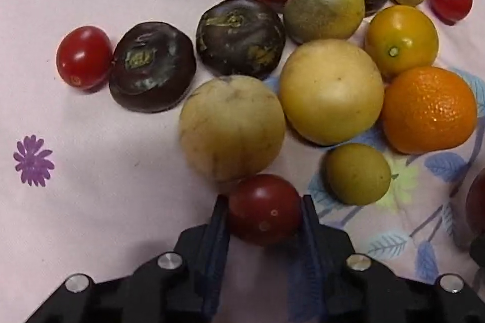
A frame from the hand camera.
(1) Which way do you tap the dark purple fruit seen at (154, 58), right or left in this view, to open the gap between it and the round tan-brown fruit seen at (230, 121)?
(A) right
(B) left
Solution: (B) left
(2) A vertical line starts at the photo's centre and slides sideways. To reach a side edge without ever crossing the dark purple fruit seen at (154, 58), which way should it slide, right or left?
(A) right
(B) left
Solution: (A) right
